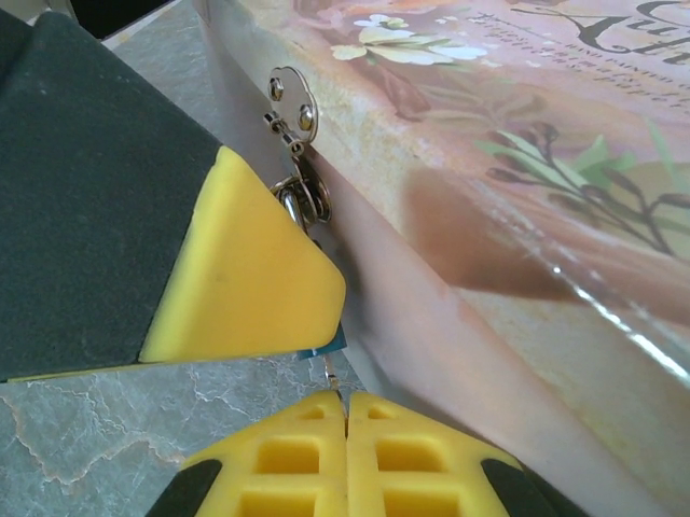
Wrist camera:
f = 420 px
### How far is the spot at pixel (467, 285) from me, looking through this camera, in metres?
Approx. 0.061 metres

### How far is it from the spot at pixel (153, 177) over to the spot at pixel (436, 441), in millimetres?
Approx. 62 millimetres

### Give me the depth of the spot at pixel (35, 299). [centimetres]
Approx. 5.5 centimetres

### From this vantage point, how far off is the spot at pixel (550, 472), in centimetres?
Approx. 6.2 centimetres

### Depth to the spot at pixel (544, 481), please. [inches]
Approx. 2.5 inches

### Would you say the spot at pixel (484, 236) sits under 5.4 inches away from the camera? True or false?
True

